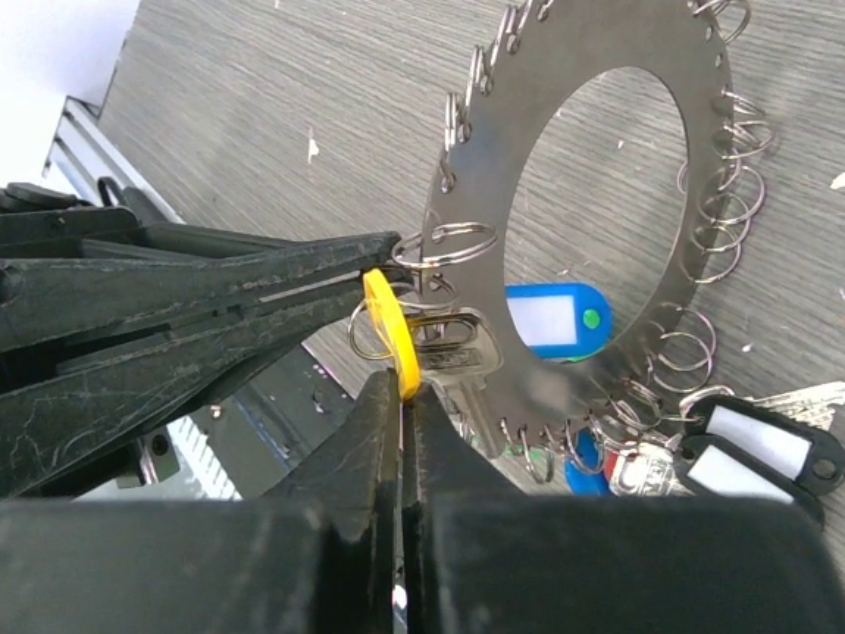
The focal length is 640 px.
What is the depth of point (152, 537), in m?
0.034
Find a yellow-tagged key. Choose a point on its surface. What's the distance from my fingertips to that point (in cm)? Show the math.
Where the fingertips would meet: at (402, 395), depth ~ 14.9 cm
Yellow-tagged key: at (391, 324), depth ~ 13.0 cm
Forward = object depth - fingertip depth = 13.0 - 14.9 = -1.9 cm
Right of the fingertips ~ -0.2 cm
Down from the fingertips ~ -1.7 cm
Straight-line distance = sqrt(forward**2 + right**2 + down**2) = sqrt((-1.9)**2 + (-0.2)**2 + (-1.7)**2) = 2.6 cm
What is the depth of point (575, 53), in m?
0.160
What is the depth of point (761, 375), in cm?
21.5
